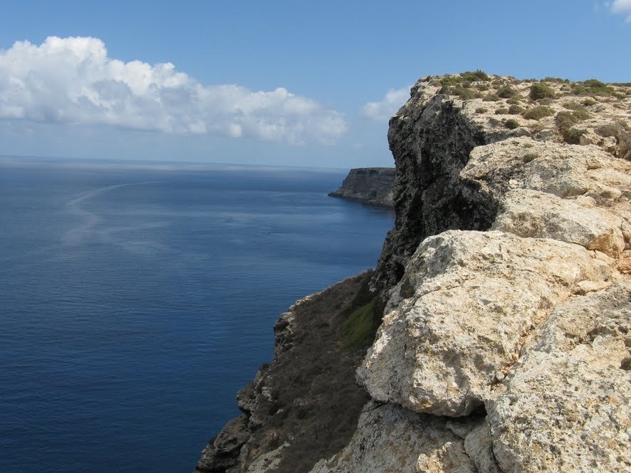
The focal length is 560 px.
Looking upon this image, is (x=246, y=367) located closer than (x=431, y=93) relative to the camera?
No

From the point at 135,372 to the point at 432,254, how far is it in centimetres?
6524

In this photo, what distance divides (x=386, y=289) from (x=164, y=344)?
4559 centimetres

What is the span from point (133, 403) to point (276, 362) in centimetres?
2605

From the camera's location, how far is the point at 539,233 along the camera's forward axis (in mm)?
16688

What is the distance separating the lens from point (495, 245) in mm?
15090

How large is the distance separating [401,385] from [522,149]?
15926mm

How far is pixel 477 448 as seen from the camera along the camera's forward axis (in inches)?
426

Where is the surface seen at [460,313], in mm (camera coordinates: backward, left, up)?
(-12833, -3340, -1783)

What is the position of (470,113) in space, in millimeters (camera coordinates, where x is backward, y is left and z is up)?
(-33072, -9220, 7313)

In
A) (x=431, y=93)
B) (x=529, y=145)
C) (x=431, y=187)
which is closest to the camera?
(x=529, y=145)

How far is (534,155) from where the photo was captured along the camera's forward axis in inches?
905

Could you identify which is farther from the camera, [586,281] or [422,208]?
[422,208]

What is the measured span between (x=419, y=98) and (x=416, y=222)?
10.2 metres

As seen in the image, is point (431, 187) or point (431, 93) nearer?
point (431, 187)

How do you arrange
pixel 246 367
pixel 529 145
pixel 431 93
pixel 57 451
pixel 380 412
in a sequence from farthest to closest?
1. pixel 246 367
2. pixel 57 451
3. pixel 431 93
4. pixel 529 145
5. pixel 380 412

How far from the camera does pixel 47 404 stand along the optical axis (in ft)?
211

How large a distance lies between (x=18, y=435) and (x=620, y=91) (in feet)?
216

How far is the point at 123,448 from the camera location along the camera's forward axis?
2280 inches

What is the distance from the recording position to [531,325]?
12.8 m

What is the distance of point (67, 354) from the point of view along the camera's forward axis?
75.7m

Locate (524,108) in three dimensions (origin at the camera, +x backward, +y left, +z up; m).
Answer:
(-33.70, -12.74, 7.77)

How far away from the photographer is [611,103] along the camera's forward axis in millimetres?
37865
